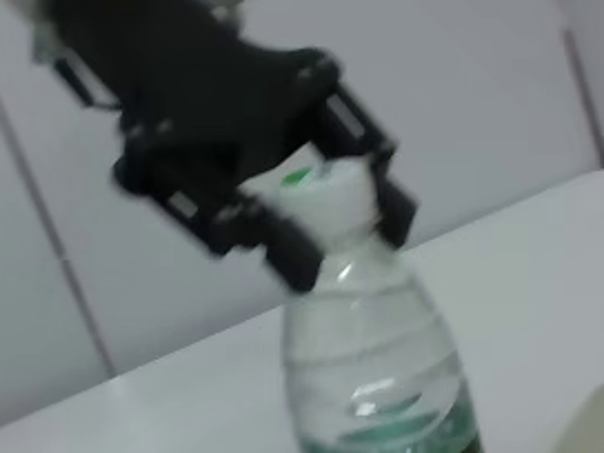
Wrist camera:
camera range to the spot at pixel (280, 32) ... 94 centimetres.
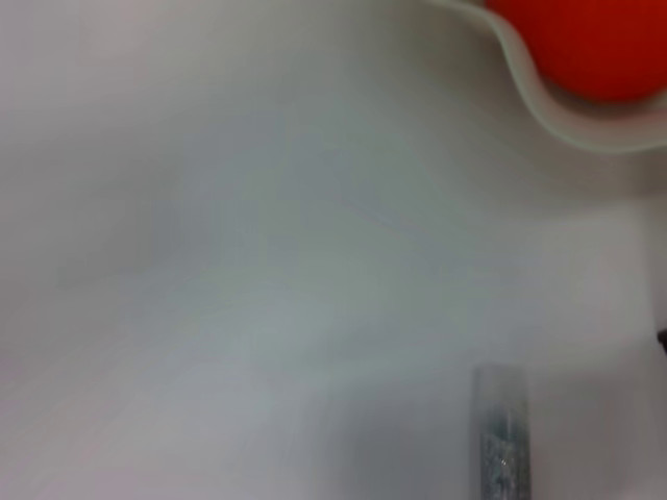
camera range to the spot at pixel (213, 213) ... 22 centimetres.
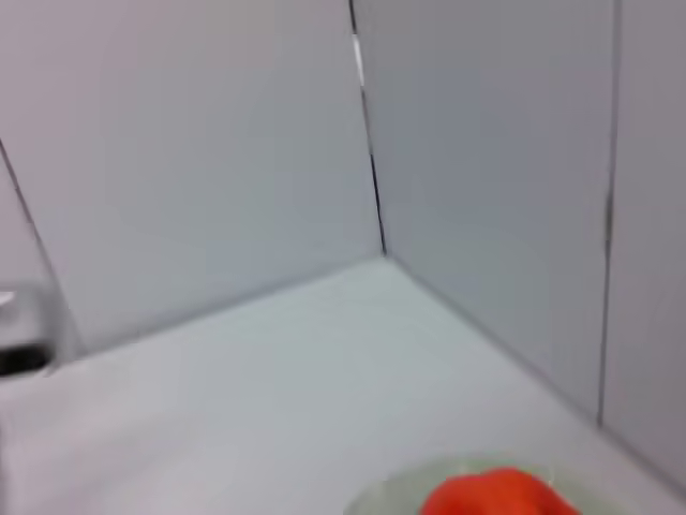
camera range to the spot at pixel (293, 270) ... 86 centimetres.
